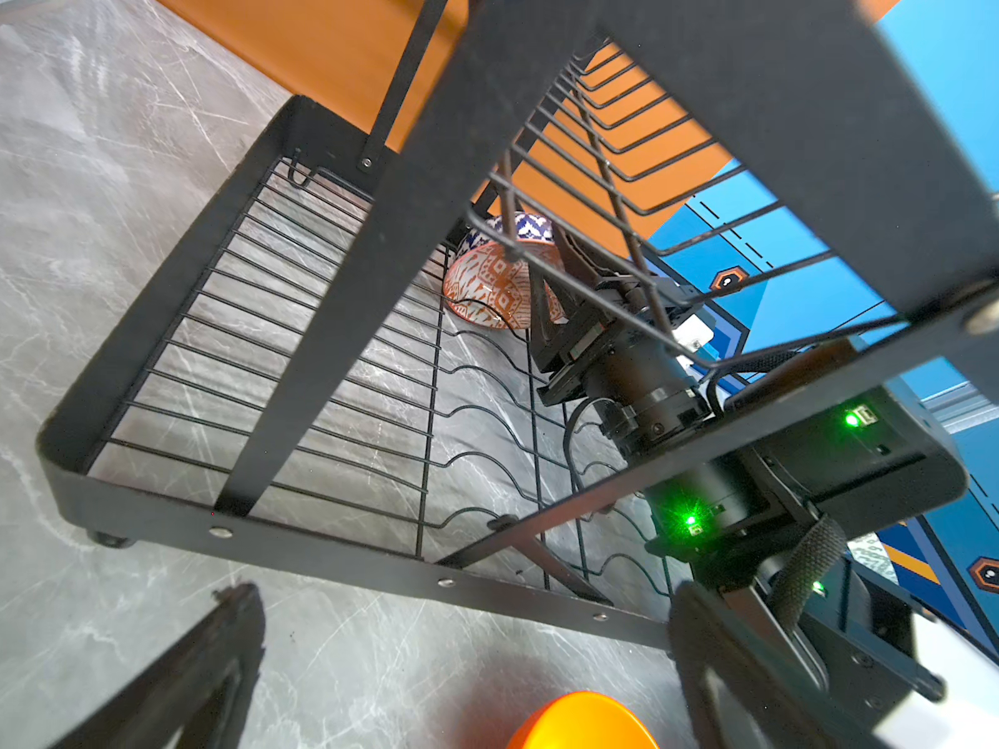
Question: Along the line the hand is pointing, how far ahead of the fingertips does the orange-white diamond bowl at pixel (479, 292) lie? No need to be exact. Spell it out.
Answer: thirty centimetres

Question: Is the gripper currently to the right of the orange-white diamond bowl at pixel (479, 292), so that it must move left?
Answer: nope

